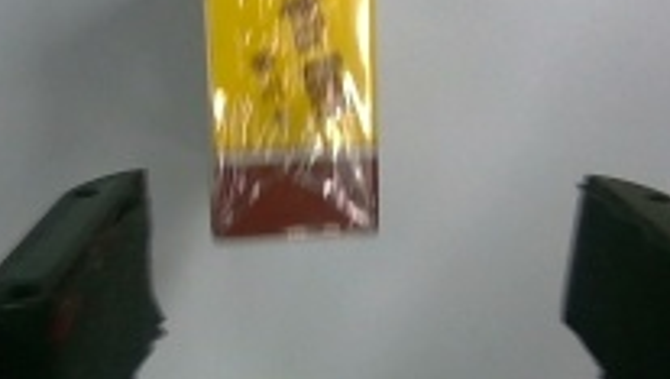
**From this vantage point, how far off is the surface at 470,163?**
8.9 inches

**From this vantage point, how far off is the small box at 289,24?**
3.7 inches

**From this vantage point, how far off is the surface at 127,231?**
3.5 inches

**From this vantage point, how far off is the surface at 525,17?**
8.7 inches

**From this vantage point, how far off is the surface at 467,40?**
8.7 inches

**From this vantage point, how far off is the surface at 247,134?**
3.7 inches

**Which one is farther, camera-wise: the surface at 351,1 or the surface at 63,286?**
The surface at 351,1

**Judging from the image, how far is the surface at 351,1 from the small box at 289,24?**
0.3 inches

